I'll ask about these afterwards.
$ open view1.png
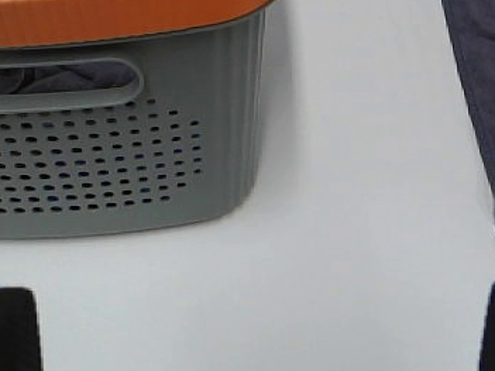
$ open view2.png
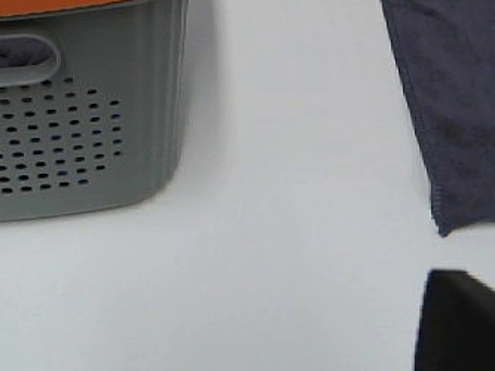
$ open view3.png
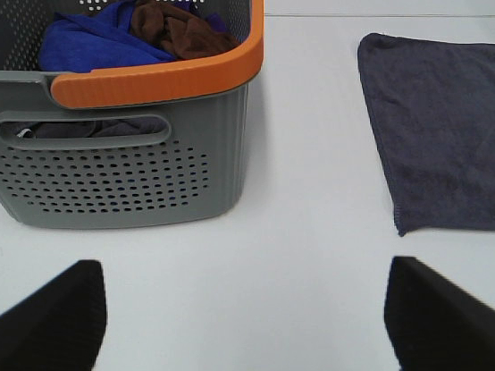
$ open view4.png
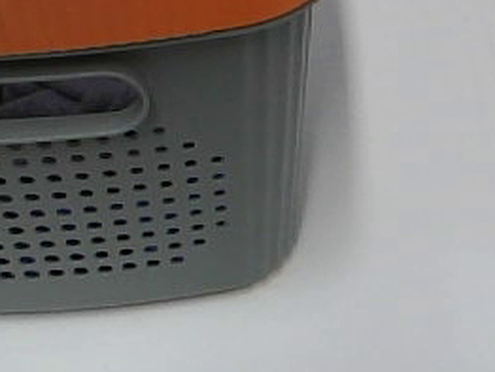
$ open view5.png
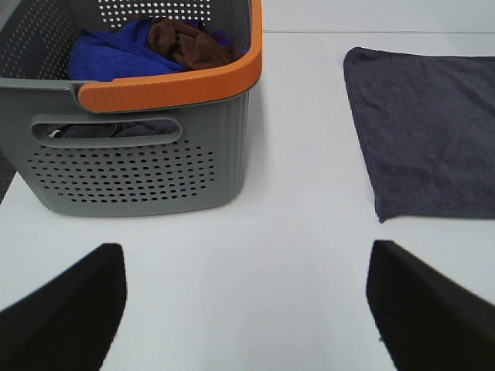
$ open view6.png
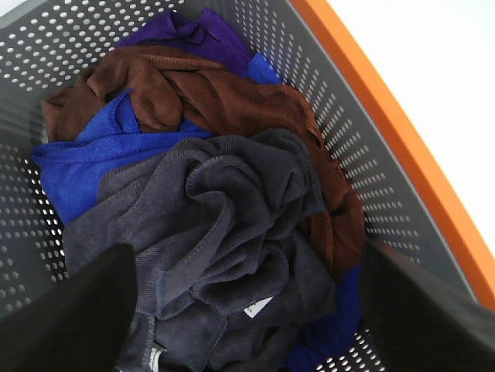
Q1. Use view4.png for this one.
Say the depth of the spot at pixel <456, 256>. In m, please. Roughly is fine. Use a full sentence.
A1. The spot at pixel <456, 256> lies at roughly 0.45 m from the camera.

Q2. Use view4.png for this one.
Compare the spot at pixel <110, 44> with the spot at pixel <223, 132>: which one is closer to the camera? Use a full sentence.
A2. Between the spot at pixel <110, 44> and the spot at pixel <223, 132>, the one closer to the camera is the spot at pixel <110, 44>.

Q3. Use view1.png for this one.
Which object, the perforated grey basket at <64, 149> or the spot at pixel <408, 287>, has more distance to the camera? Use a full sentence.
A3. Of the perforated grey basket at <64, 149> and the spot at pixel <408, 287>, the more distant from the viewpoint is the spot at pixel <408, 287>.

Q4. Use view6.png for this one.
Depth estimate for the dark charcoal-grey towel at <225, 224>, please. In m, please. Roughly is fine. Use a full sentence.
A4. The dark charcoal-grey towel at <225, 224> lies at roughly 0.26 m from the camera.

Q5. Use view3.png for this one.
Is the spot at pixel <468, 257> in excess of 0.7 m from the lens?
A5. no

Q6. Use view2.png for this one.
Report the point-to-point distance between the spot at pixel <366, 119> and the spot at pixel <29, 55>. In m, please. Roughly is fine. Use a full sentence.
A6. The direct distance between the spot at pixel <366, 119> and the spot at pixel <29, 55> works out to 0.23 m.

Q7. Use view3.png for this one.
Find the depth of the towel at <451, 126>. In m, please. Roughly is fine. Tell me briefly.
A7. The towel at <451, 126> is at a depth of 0.53 m.

